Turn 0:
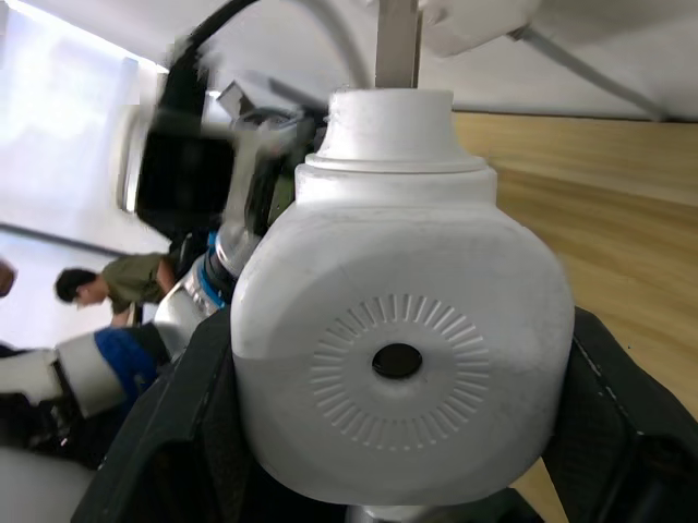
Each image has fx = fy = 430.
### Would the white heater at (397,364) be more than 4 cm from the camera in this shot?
Yes.

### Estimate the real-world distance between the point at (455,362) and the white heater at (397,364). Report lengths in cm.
1.0 cm.

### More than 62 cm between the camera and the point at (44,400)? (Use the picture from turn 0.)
No.

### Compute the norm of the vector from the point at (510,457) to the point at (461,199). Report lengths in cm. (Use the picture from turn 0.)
4.7 cm.

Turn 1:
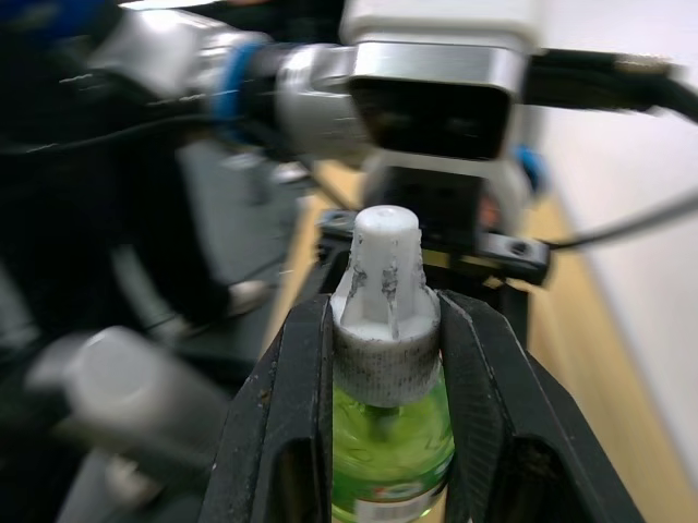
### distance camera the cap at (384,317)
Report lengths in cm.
8.9 cm.

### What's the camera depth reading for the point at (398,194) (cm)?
15.0 cm.

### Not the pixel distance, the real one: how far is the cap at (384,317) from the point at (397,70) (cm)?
5.8 cm.

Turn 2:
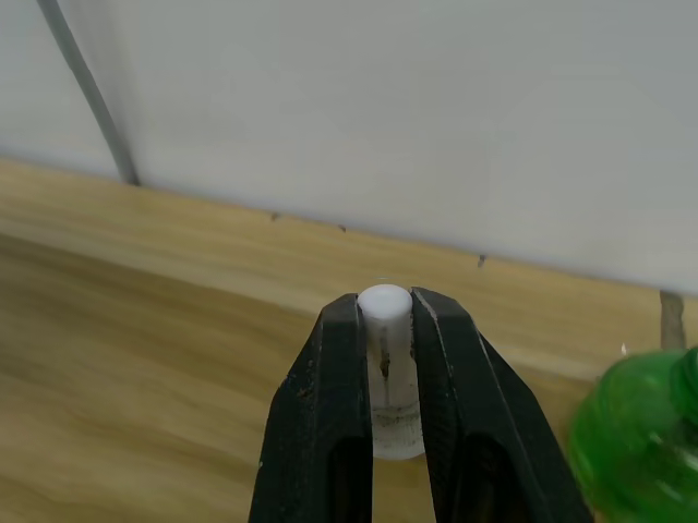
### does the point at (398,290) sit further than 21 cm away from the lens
No.

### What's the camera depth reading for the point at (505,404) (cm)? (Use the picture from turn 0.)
7.2 cm.

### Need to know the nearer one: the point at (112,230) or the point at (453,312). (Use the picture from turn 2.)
The point at (453,312).

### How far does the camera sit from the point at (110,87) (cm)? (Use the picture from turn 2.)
24.3 cm.

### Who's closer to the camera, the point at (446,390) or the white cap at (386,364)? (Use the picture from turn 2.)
The point at (446,390).

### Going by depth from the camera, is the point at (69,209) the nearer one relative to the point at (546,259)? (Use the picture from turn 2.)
No.

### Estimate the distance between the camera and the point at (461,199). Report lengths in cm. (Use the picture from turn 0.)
7.0 cm.

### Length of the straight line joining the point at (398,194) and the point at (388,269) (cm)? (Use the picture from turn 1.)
7.0 cm.

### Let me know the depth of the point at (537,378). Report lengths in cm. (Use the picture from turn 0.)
7.0 cm.

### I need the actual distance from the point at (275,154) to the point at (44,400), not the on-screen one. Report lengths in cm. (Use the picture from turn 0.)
23.8 cm.

